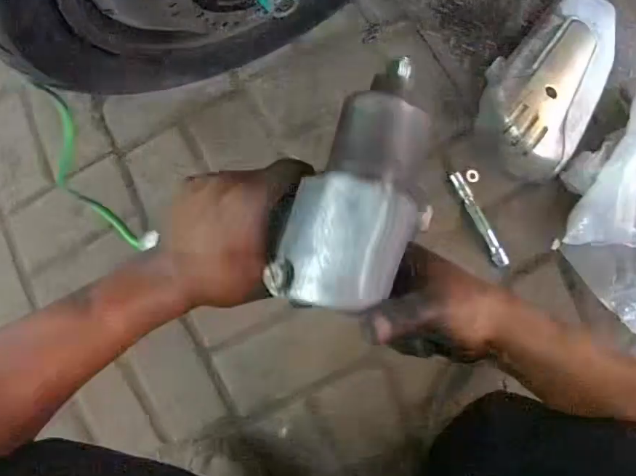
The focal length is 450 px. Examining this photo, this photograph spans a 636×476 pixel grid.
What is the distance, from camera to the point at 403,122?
0.273 metres

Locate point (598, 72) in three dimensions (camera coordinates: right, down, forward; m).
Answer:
(0.480, -0.291, 0.613)

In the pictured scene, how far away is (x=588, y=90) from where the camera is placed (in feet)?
1.953

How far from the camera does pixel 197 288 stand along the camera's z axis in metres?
0.274

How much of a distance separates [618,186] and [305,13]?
50.0cm

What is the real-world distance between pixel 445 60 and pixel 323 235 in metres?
0.515

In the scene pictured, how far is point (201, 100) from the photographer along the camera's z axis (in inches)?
25.01

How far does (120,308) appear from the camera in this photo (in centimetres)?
25.4

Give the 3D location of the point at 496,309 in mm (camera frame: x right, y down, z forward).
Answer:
(124, 47, 289)

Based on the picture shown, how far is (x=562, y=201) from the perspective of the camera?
2.092 feet

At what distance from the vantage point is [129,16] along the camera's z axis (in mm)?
358

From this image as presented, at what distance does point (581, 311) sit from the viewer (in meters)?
0.596

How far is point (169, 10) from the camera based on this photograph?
350 mm

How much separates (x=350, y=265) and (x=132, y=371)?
1.460ft

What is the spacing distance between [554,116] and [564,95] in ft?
0.141

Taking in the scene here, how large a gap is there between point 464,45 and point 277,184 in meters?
0.519

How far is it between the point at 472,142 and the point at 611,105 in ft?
1.033

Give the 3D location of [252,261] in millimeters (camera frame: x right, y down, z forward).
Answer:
(-42, 15, 288)
